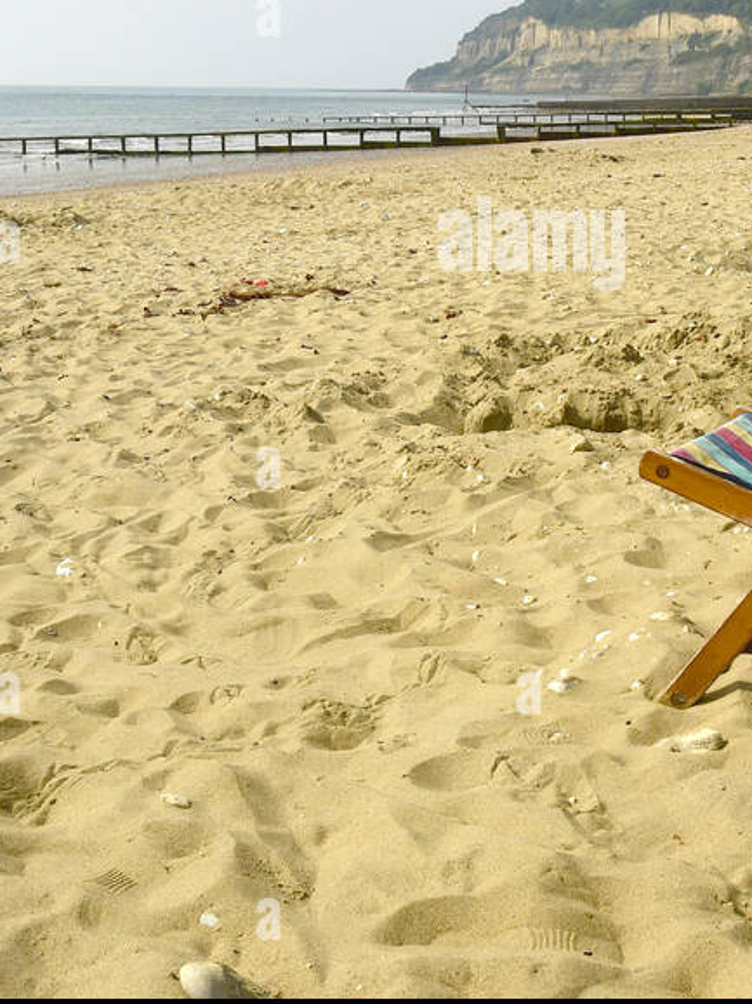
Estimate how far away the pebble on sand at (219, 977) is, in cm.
198.6
